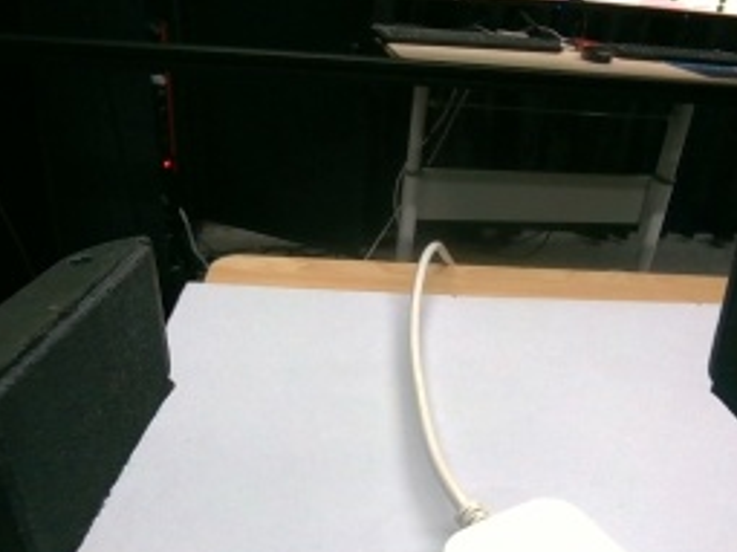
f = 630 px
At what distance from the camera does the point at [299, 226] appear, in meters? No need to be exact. Roughly 2.19 m.
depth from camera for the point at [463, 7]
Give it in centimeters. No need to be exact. Depth: 179 cm.
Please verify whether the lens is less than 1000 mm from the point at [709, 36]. Nope
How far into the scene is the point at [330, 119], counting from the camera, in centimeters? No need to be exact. It's 204 cm away.
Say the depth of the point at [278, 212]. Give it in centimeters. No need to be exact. Maybe 218 cm.
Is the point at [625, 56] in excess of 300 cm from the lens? Nope
